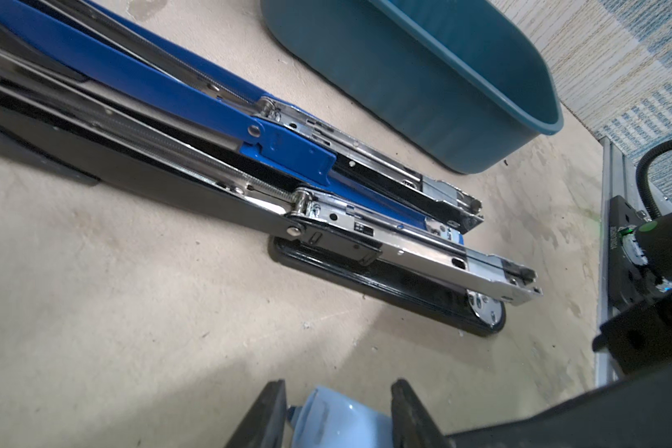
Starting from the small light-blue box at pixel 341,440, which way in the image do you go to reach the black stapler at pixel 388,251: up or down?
up
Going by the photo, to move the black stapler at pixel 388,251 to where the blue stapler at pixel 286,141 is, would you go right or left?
left
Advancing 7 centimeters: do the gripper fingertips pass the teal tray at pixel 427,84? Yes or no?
no
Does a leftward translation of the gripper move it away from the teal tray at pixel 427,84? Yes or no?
yes
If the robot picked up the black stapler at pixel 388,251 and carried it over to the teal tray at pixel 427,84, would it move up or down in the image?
up
